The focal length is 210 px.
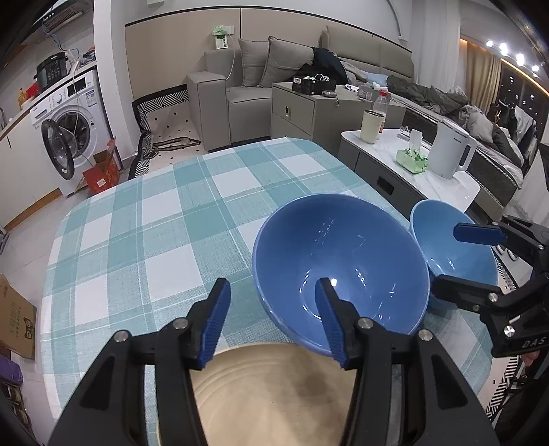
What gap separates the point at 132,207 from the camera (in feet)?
1.125

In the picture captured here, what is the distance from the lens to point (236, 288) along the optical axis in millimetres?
250

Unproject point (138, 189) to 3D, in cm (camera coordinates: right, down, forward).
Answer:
(-28.9, -8.3, 38.0)

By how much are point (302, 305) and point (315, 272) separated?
43 mm

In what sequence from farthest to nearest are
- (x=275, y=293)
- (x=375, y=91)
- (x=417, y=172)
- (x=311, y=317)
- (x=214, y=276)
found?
(x=375, y=91) → (x=417, y=172) → (x=214, y=276) → (x=311, y=317) → (x=275, y=293)

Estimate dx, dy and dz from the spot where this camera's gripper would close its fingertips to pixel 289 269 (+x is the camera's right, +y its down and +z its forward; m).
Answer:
(0.017, 0.008, 0.081)

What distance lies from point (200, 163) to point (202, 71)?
1.690 metres

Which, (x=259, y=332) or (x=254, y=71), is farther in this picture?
(x=254, y=71)

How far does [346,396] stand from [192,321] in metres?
0.173

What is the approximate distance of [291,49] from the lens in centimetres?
118.9

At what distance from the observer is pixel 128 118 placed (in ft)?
3.752

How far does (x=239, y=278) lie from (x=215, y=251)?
55mm

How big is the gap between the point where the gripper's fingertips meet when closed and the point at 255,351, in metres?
0.087

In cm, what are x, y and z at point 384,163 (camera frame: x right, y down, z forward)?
(39.8, -23.3, 65.5)

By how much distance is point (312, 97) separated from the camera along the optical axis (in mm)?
757

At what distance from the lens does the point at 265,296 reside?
154 mm

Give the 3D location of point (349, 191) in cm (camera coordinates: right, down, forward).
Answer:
(14.8, -7.1, 38.4)

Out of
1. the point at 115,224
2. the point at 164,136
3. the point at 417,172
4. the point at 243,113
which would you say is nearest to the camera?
the point at 115,224

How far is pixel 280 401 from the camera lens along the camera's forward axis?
5.97 inches

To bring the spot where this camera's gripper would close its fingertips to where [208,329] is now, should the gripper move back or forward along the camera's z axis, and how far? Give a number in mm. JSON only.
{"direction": "back", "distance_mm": 54}

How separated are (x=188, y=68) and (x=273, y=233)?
1996 mm

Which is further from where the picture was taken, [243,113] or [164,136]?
[164,136]

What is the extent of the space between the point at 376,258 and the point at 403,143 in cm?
91.3

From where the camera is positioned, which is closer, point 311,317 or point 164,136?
point 311,317

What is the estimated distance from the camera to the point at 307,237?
228 mm

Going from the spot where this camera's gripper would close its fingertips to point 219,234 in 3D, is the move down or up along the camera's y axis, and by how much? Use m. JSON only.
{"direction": "up", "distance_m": 0.025}

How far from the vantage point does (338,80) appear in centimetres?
129.9
